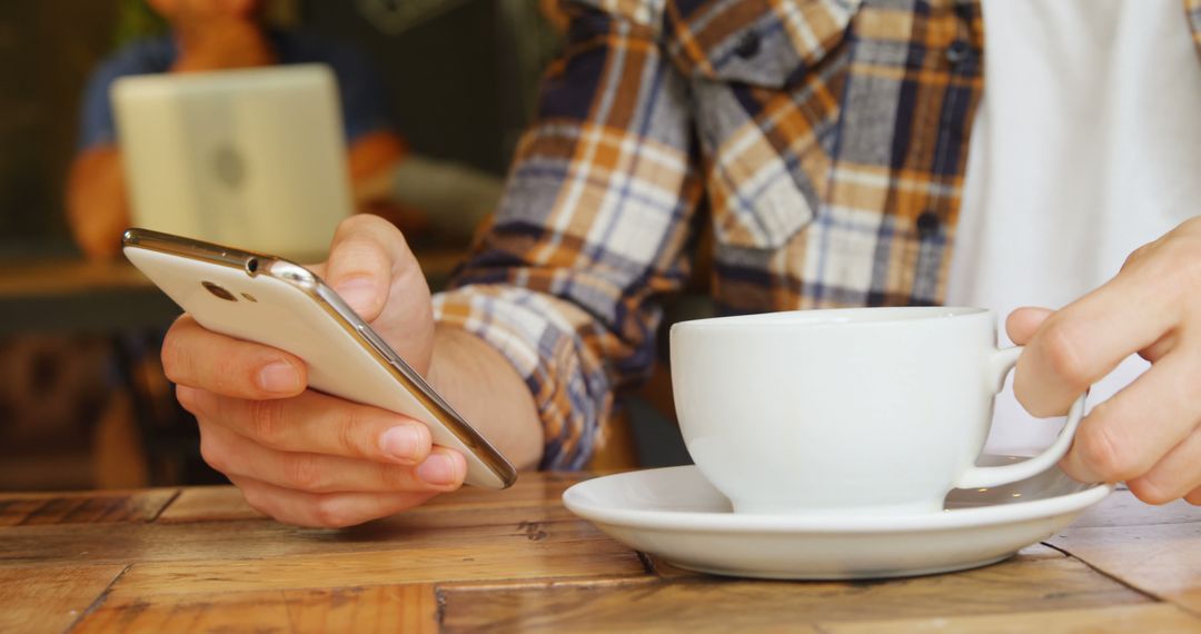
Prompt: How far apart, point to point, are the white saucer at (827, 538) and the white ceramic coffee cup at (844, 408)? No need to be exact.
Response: I get 43mm.

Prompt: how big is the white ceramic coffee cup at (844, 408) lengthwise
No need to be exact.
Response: About 115mm, I think.

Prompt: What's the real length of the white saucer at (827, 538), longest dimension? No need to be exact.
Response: About 151mm, I think.

